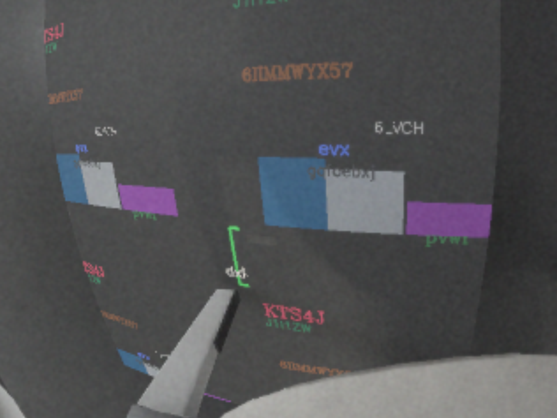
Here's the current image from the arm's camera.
Operator: Give me the depth of the book seen at (277, 103).
Robot: About 3.5 inches
Operator: camera to the point at (556, 36) distance pls
Robot: About 2.7 inches
Operator: So how far away from us is the point at (138, 103) in this picture?
Robot: About 4.2 inches
Operator: Distance, the book seen at (277, 103) to the point at (258, 136)?
Robot: About 0.4 inches
Operator: How much distance separates the camera from the point at (538, 193)?
Robot: About 3.4 inches
Operator: Which object, the point at (157, 297) or the point at (258, 136), has more distance to the camera?
Robot: The point at (157, 297)
